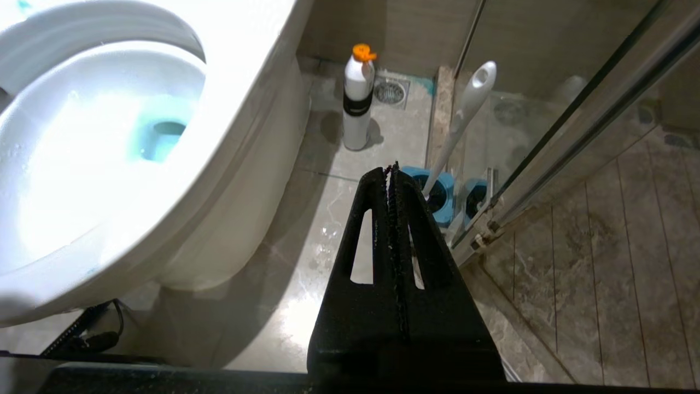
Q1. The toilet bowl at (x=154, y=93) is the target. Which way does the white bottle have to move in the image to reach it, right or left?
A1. left

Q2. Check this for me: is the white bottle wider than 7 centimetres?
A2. nope

